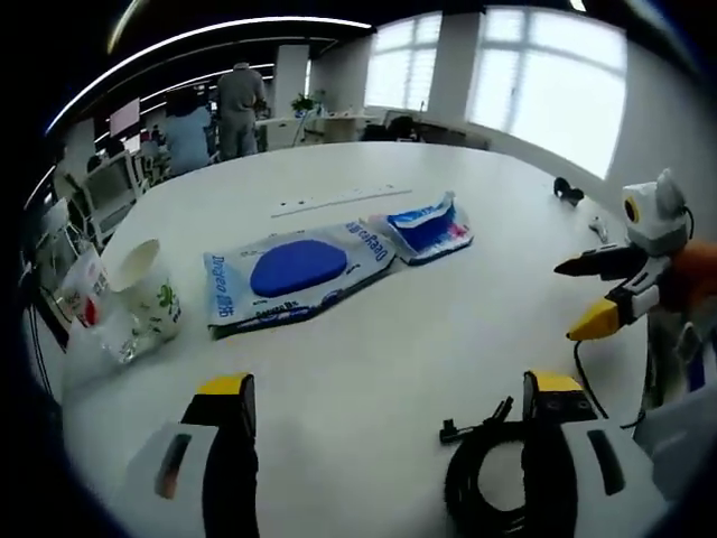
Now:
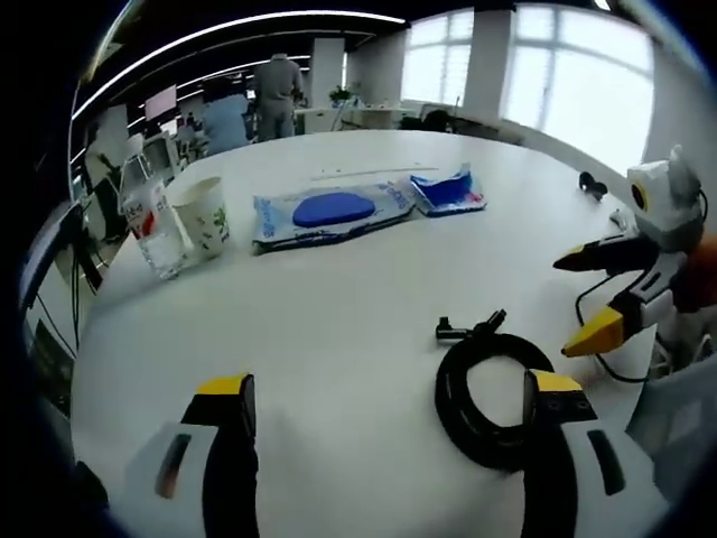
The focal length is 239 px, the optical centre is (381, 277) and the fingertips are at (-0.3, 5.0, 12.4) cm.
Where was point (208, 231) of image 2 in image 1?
[156, 315]
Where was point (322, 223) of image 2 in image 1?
[287, 291]
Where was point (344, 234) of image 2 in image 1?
[316, 307]
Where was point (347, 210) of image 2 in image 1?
[316, 268]
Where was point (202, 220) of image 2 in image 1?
[145, 305]
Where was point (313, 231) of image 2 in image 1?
[277, 305]
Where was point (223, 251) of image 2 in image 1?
[178, 332]
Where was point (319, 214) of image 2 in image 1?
[283, 278]
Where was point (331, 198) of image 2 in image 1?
[295, 251]
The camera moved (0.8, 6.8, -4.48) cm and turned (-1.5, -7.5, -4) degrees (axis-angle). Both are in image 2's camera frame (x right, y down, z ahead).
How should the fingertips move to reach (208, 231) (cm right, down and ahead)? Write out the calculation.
In image 1: (156, 315)
Lens distortion: too large to triangulate
Depth ~ 21.3 cm
Right of the camera ~ -19.4 cm
Down from the camera ~ -5.1 cm
Offset = (right, down, depth) - fingertips = (-19.4, -5.1, 21.3) - (-0.3, 5.0, 12.4) = (-19.1, -10.1, 8.9) cm
Would closing now pinch that exact spot? no
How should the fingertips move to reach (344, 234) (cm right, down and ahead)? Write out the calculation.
In image 1: (316, 307)
Lens distortion: small
With the camera's turn undone = (316, 307) rotated by (1.5, 7.5, 4) degrees = (347, 297)
Parallax in y = 297 - 234 = 63 px
Pixels from centre = 297 - 277 = 20 px
Depth = (focal length * move down - pixels from centre * move ahead) / parallax = (239 * 6.8 - 20 * (-4.48)) / 63 = (1625.2 - (-89.6)) / 63 = 1714.8 / 63 = 27.2 cm
Right of the camera = (x - centre x) * depth / focal length = (344 - 381) * 27.2 / 239 = -4.2 cm
Down from the camera = (y - centre y) * depth / focal length = (234 - 277) * 27.2 / 239 = -4.9 cm
Offset = (right, down, depth) - fingertips = (-4.2, -4.9, 27.2) - (-0.3, 5.0, 12.4) = (-3.9, -9.9, 14.8) cm
Would closing now pinch that exact spot? no
